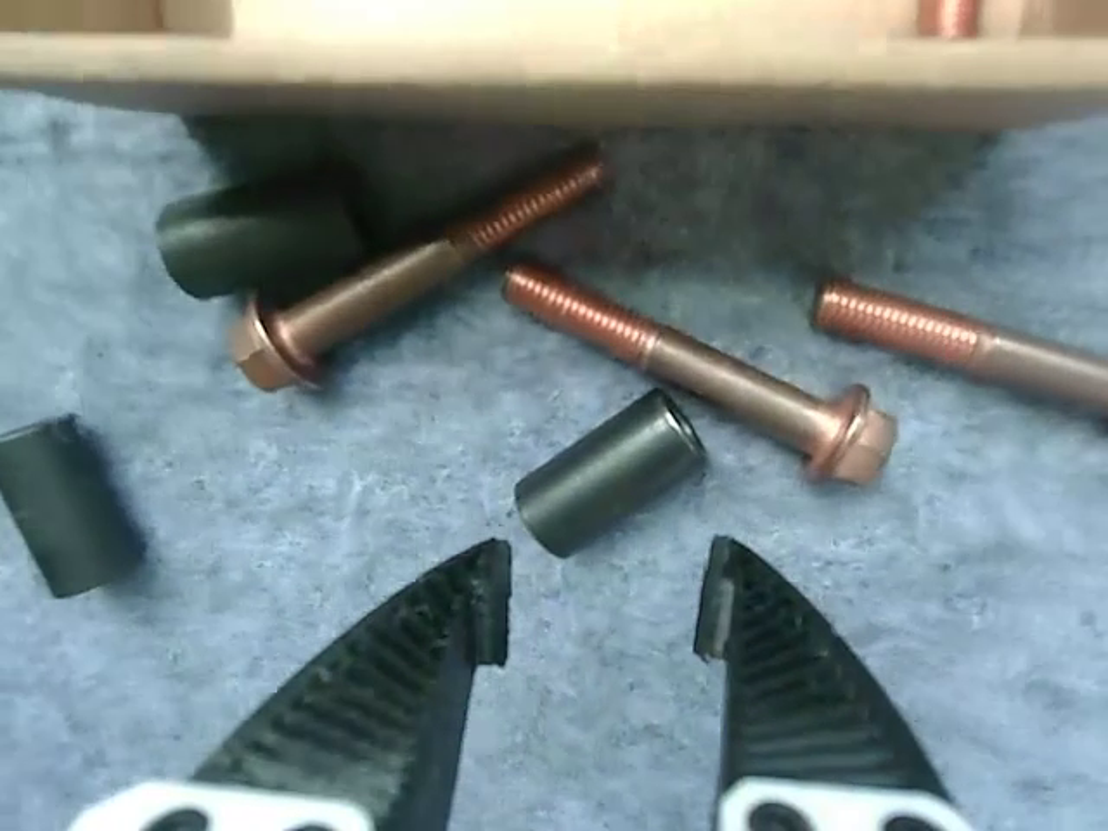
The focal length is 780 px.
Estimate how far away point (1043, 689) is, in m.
0.161
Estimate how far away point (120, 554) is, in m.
0.163
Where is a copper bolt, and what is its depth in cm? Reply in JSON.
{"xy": [849, 437], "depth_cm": 13.6}
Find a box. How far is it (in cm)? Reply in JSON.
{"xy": [551, 61], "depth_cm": 8.9}
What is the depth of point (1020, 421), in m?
0.147
